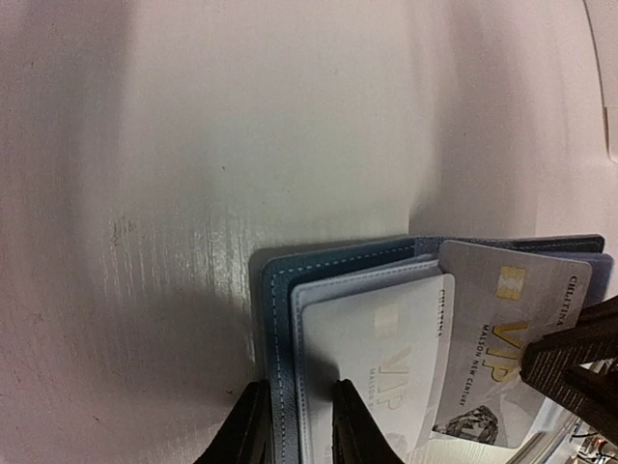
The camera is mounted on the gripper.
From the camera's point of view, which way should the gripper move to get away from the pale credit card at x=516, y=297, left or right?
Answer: left
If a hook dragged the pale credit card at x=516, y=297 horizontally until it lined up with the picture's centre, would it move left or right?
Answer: left
